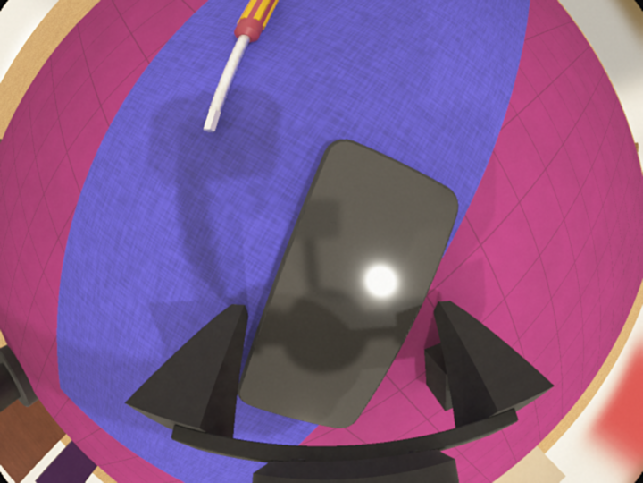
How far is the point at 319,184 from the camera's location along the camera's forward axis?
0.102 metres

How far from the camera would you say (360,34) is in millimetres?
103

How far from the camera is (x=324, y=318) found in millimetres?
108

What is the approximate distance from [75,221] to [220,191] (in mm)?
114

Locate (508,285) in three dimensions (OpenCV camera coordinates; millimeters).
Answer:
(118, 28, 122)

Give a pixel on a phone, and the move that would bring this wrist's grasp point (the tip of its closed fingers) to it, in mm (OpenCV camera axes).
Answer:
(347, 286), offset (1, -12, -4)

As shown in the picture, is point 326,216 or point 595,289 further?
point 595,289

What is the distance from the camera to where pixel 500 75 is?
0.358 feet

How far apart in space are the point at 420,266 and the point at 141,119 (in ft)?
0.553

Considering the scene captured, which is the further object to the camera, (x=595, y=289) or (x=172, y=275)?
(x=595, y=289)

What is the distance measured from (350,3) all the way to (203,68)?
0.098m

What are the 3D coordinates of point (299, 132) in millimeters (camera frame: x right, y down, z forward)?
(-10, -51, 108)

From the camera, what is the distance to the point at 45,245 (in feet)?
0.335

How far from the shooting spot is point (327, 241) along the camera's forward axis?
10.4 cm

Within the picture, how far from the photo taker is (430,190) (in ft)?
0.344

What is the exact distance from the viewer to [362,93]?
0.107 m

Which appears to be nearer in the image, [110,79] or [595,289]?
[110,79]

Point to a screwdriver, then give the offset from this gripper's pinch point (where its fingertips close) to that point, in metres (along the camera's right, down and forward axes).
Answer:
(245,35), offset (-0.050, -0.138, -0.020)

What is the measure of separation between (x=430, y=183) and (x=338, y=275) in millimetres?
60
